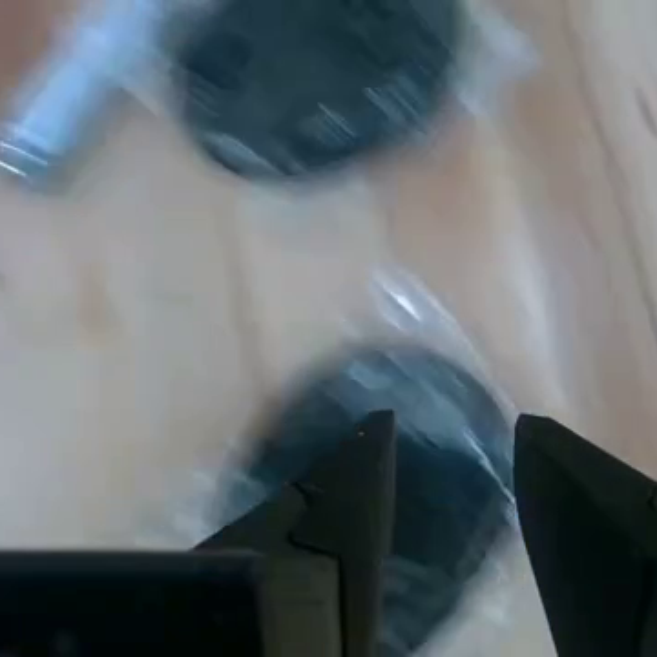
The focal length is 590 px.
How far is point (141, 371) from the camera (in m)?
0.179
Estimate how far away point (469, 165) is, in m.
0.190
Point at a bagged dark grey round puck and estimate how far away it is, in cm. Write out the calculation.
Pixel: (314, 75)
Edges: (181, 89), (446, 89)
Span in the image = 446 - 181 = 265 px
True span ≈ 8.4 cm
Depth = focal length · true span / span in the image = 590 · 8.4 / 265 = 18.7 cm
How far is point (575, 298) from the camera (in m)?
0.186
